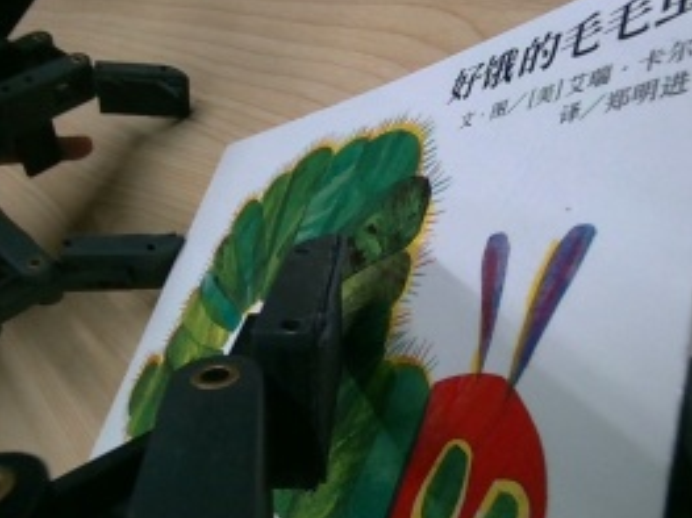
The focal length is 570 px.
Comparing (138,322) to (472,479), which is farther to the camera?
(138,322)

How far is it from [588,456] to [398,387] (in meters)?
0.032

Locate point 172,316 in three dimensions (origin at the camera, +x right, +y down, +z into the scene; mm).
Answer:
(-58, 19, 198)

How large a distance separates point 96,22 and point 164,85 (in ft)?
0.572

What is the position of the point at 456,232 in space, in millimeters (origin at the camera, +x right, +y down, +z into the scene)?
(17, -4, 88)

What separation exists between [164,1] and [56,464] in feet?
0.852

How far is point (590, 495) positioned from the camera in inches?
2.34

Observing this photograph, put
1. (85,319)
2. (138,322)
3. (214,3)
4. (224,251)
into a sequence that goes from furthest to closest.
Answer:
(214,3) → (85,319) → (138,322) → (224,251)

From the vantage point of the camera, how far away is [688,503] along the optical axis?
0.197 feet

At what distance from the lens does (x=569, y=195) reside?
0.074 meters

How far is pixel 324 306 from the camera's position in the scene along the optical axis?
82mm

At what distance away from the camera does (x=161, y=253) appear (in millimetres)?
211

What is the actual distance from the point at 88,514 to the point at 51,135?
242mm

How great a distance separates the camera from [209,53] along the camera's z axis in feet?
0.947

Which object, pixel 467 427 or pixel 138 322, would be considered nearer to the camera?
pixel 467 427

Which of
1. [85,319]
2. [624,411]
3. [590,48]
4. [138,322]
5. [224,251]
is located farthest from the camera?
[85,319]

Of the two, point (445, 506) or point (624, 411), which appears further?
point (445, 506)

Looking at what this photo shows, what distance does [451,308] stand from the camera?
84 millimetres

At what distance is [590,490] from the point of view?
0.060 m

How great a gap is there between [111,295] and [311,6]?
6.09 inches

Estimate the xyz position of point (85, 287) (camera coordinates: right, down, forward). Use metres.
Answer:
(-0.094, 0.010, 0.214)

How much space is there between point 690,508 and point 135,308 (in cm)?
22.0

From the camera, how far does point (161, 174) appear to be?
0.880 ft
